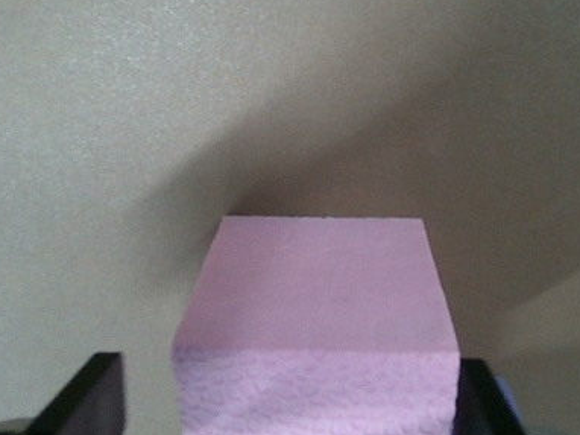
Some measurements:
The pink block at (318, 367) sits 5.0 centimeters from the gripper's fingertips.
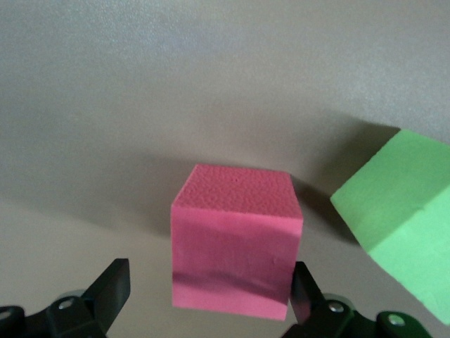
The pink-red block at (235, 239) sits 5.2 centimeters from the gripper's fingertips.
